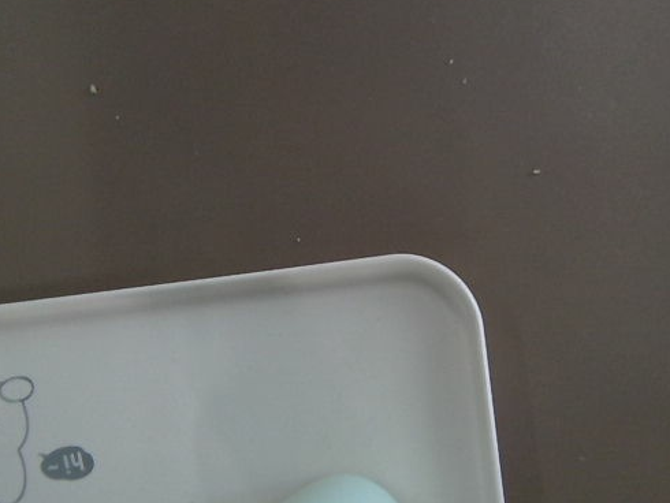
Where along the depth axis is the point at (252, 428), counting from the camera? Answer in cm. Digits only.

28.9

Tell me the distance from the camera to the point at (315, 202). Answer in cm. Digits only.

28.9

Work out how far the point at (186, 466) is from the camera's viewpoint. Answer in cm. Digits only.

29.4

